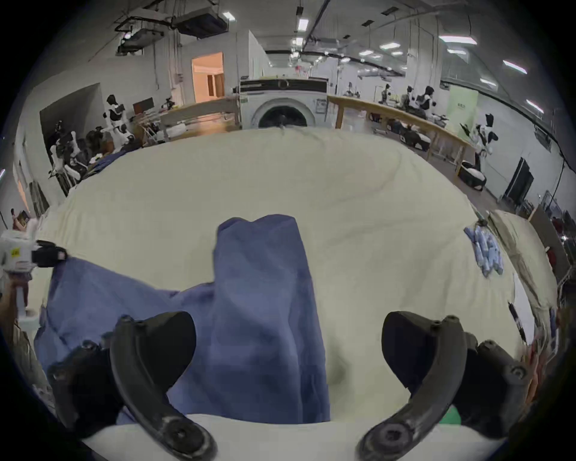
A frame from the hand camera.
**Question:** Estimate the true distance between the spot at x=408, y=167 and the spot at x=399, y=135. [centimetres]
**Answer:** 406.1

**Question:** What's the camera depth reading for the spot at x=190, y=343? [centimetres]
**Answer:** 7.5

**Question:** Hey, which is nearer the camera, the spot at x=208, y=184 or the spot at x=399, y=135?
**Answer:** spot at x=208, y=184

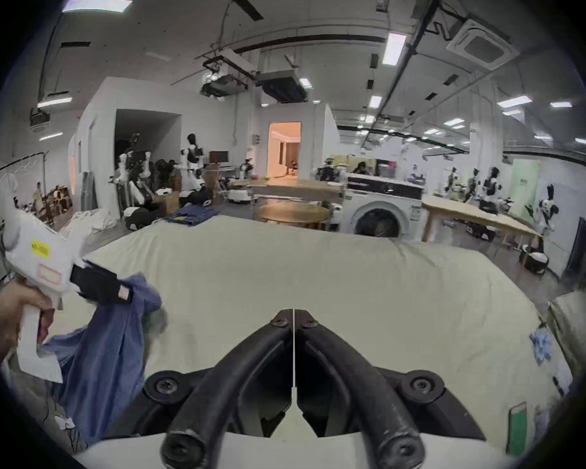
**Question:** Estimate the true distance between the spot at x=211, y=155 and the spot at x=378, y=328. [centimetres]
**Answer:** 548.8

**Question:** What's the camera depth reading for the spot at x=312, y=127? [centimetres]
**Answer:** 543.3

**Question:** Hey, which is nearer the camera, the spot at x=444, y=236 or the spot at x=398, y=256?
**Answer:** spot at x=398, y=256

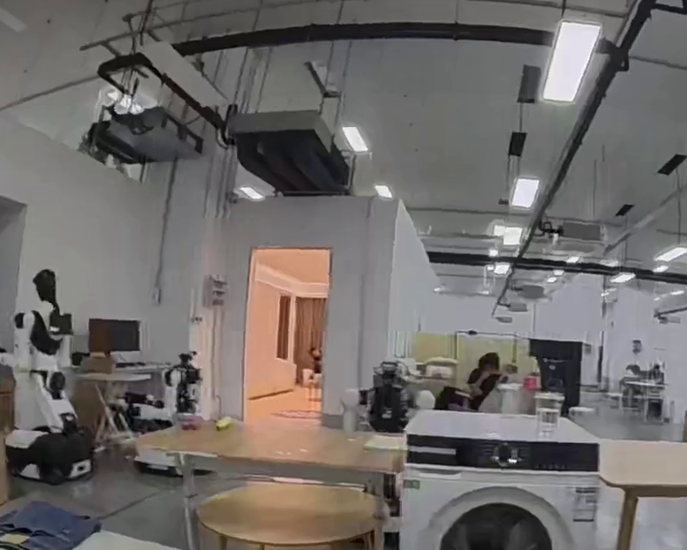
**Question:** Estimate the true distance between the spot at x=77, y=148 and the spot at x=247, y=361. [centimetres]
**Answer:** 356.7

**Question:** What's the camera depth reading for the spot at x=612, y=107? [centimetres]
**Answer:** 687.3

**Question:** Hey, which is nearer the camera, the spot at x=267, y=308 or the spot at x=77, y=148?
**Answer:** spot at x=77, y=148

